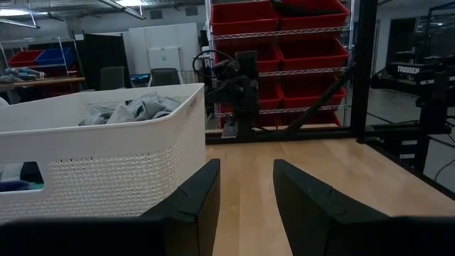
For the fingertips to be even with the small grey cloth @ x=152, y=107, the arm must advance 0.210 m.
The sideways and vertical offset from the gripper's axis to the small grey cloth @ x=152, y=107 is 0.116 m left and 0.022 m down.
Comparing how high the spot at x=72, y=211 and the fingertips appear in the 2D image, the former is lower.
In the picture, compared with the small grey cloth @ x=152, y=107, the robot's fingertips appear lower.
